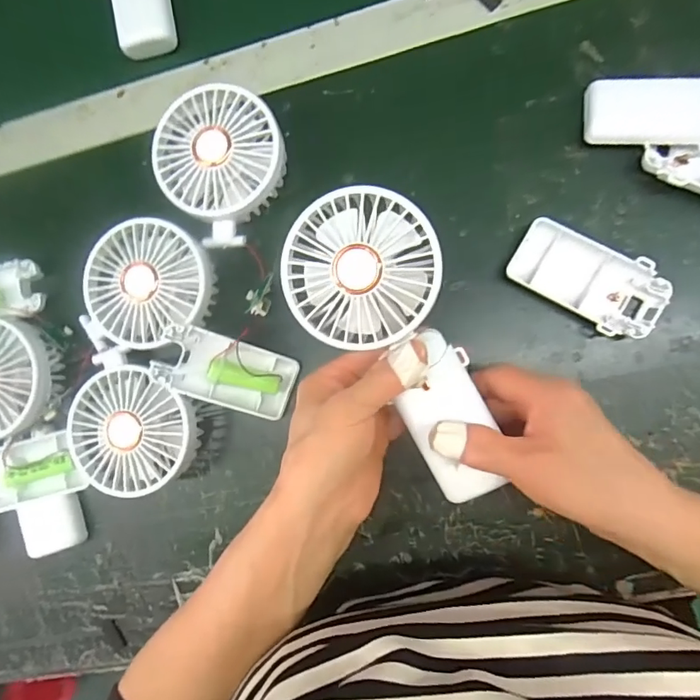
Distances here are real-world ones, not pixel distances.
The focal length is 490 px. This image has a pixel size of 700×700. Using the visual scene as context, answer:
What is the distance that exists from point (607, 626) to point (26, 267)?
433mm

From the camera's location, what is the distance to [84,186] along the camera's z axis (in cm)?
38.5

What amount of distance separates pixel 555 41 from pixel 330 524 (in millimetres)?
348

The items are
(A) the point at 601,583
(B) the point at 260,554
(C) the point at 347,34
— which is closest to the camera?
(B) the point at 260,554

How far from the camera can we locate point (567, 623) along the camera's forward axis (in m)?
0.235

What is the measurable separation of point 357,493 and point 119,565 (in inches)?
8.68

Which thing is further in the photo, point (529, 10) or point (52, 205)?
point (52, 205)

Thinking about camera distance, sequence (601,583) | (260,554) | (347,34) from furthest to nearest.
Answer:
(347,34)
(601,583)
(260,554)

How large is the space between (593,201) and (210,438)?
1.031 feet

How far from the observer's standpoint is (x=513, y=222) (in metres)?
0.342

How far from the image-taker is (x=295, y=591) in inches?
10.56

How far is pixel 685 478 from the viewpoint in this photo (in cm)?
32.4

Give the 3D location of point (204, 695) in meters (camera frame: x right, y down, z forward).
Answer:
(-0.079, 0.188, 0.262)

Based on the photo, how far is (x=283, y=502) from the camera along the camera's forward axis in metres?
0.255

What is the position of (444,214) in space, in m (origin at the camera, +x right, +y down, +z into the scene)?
(0.065, -0.093, 0.345)

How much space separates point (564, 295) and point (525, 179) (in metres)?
0.086

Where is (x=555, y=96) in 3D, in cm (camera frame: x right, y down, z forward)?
(13.9, -17.2, 34.3)

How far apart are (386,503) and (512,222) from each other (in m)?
0.211

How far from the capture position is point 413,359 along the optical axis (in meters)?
0.259

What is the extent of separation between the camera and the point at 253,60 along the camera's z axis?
0.367 m

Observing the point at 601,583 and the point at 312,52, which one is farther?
the point at 312,52

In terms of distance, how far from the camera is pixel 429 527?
337mm
